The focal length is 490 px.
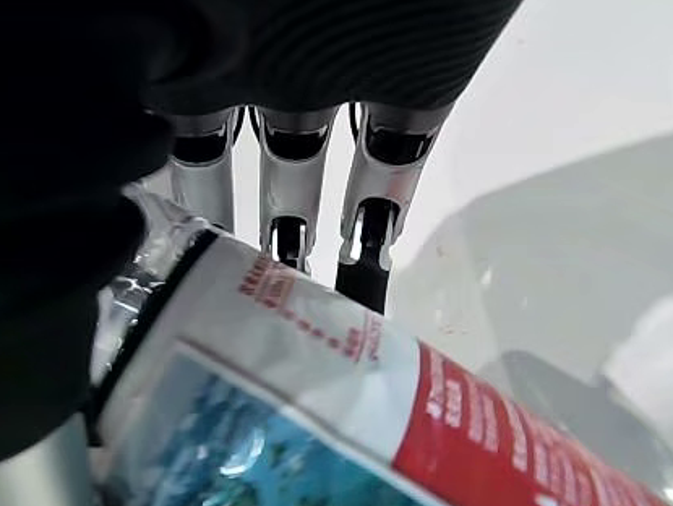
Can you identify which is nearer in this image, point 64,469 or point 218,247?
point 64,469

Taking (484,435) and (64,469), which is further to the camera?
(484,435)

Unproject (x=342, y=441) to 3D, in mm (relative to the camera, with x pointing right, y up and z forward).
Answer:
(1, -31, 81)

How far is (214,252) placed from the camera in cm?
9.3

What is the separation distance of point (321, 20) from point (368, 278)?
9.5 cm

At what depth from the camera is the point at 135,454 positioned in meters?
0.076

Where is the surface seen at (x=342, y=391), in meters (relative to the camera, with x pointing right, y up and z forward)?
(0.001, -0.025, 0.087)

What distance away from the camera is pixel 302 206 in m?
0.144

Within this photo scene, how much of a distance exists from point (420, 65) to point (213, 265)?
0.048 metres

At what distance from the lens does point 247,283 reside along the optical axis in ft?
0.305

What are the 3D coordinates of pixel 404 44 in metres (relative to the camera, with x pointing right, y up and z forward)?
(0.009, 0.029, 0.072)

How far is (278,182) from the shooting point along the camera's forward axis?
0.136 m

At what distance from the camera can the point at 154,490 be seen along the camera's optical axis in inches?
2.96

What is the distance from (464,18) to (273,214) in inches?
3.36

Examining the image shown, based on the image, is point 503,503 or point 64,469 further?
point 503,503

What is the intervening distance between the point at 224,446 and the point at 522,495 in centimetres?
5.1

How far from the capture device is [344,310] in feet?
0.329

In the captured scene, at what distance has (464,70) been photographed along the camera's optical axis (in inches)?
3.26

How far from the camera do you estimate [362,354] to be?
0.094m

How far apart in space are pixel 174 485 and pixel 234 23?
0.069 m

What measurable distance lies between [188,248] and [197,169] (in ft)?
0.111
